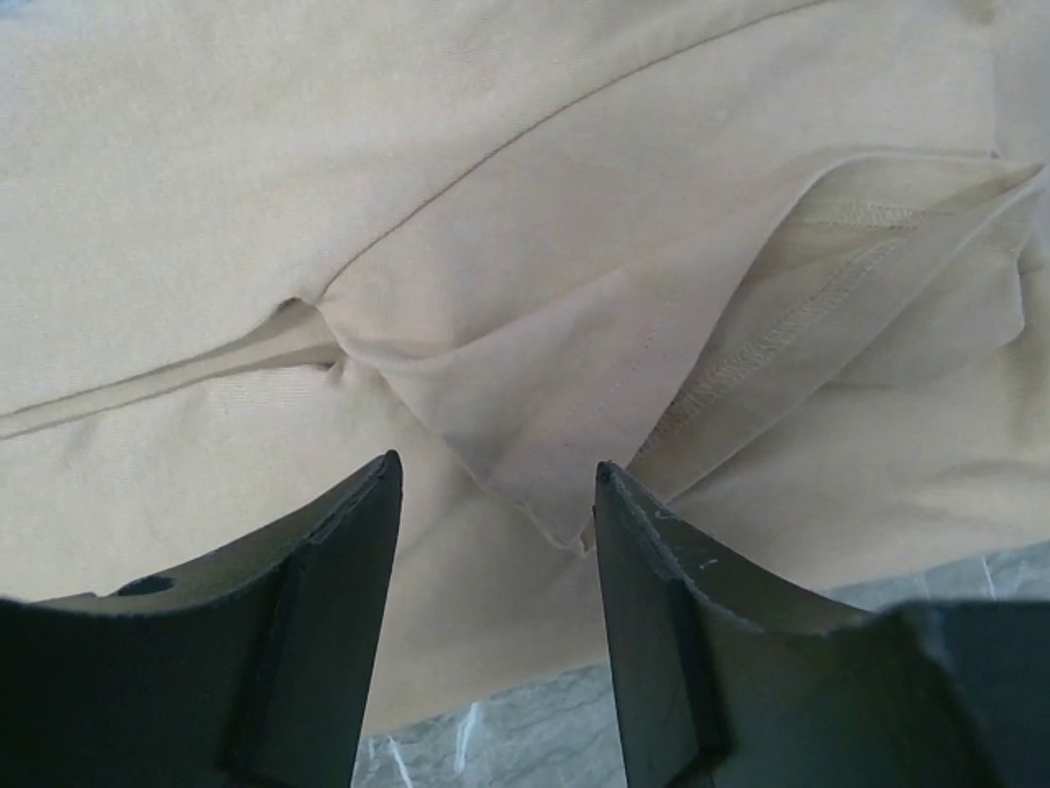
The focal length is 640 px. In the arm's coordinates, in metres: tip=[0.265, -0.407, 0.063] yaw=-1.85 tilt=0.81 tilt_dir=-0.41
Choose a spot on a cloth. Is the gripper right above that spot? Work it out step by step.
Cloth: at (716, 247)
Going straight down, the gripper lands at: (486, 449)
Error right in the image: about 0.069 m
Error up in the image: about 0.059 m
Image right, in the arm's axes = (cos(yaw), sin(yaw)) = (cos(-1.85), sin(-1.85)) = (-0.276, -0.961)
Image up, in the arm's axes = (-sin(yaw), cos(yaw)) = (0.961, -0.276)
Move = error right * image right + error up * image up = 0.069 * (-0.276, -0.961) + 0.059 * (0.961, -0.276) = (0.038, -0.083) m
Target = tip + move = (0.265, -0.407) + (0.038, -0.083) = (0.303, -0.490) m
Distance to move = sqrt(0.038^2 + (-0.083)^2) = 0.091 m
Lined up (within 0.02 m)? 0.091 >= 0.02, so no
